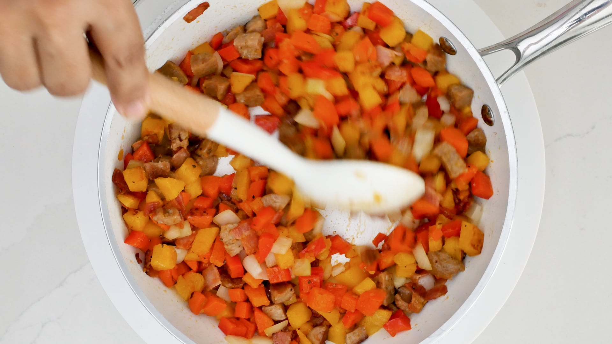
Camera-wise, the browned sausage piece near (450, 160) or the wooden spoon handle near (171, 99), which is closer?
wooden spoon handle
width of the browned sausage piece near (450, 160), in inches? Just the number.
0.5
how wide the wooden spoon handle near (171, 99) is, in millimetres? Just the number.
19
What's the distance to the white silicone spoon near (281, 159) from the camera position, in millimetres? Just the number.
385
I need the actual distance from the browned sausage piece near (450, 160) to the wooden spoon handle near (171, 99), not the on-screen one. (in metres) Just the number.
0.194
